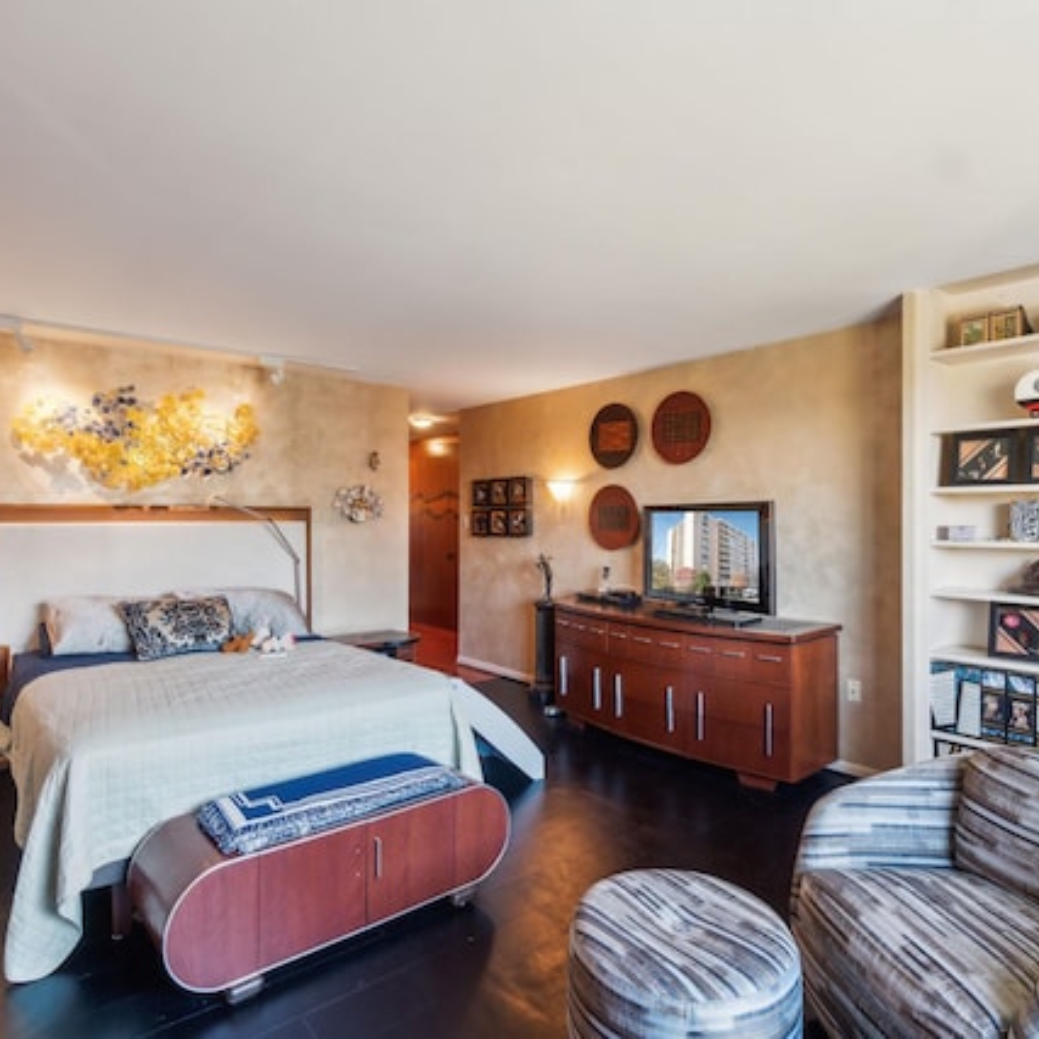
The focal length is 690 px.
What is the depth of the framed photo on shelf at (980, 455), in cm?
313.7
